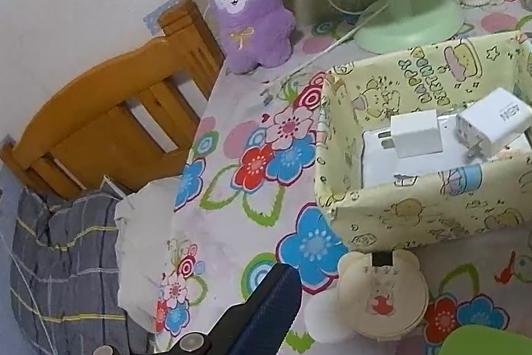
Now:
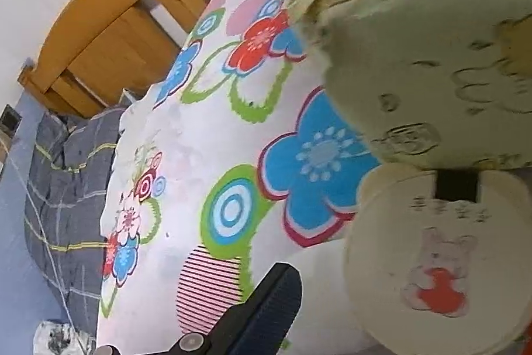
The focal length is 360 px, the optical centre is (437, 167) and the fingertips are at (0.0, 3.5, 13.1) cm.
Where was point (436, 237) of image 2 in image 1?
[376, 283]
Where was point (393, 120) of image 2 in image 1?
[356, 233]
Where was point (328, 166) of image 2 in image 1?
[319, 252]
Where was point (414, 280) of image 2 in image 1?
[370, 302]
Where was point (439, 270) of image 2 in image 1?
[380, 297]
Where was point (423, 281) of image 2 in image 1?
[373, 302]
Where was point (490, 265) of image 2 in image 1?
[402, 292]
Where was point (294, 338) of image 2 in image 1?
[316, 337]
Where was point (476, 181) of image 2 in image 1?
[391, 256]
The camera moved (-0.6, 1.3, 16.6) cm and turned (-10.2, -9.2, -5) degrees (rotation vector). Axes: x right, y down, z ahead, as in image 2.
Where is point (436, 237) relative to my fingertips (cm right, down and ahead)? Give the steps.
Same point in image 1: (376, 283)
Lens distortion: too large to triangulate
Depth ~ 12.9 cm
Right of the camera = (x - centre x) * depth / focal length = (436 - 437) * 12.9 / 360 = 0.0 cm
Down from the camera = (y - centre y) * depth / focal length = (237 - 167) * 12.9 / 360 = 2.5 cm
Offset = (right, down, depth) - fingertips = (0.0, 2.5, 12.9) - (0.0, 3.5, 13.1) = (0.0, -1.0, -0.2) cm
Between the fingers? yes
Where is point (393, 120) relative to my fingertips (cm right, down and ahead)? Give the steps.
Same point in image 1: (356, 233)
Lens distortion: small
Corrected for the turn = (356, 233) rotated by (10.2, 9.2, 5) degrees = (413, 163)
Shift in y = 163 - 120 = 43 px
Pixels from centre = 163 - 167 = -4 px
Depth = (focal length * move down - pixels from centre * move ahead) / shift = (360 * 1.3 - (-4) * 16.6) / 43 = (468 - (-66.4)) / 43 = 534.4 / 43 = 12.4 cm
Right of the camera = (x - centre x) * depth / focal length = (393 - 437) * 12.4 / 360 = -1.5 cm
Down from the camera = (y - centre y) * depth / focal length = (120 - 167) * 12.4 / 360 = -1.6 cm
Offset = (right, down, depth) - fingertips = (-1.5, -1.6, 12.4) - (0.0, 3.5, 13.1) = (-1.5, -5.1, -0.7) cm
Between the fingers? no
